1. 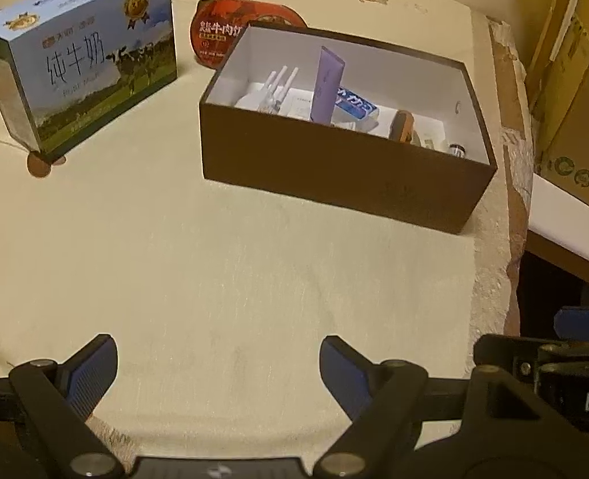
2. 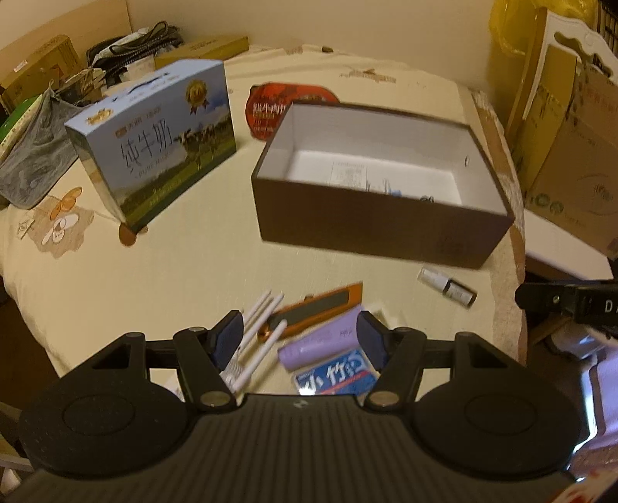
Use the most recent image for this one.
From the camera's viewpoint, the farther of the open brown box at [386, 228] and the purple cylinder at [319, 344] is the open brown box.
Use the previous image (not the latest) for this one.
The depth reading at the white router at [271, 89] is 62.9 centimetres.
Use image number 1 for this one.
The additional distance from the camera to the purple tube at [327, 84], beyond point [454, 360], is 8.6 centimetres.
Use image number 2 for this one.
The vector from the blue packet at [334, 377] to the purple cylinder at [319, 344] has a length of 4.1 centimetres.
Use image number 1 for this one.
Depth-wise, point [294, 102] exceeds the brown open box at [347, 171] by 10.9 centimetres.
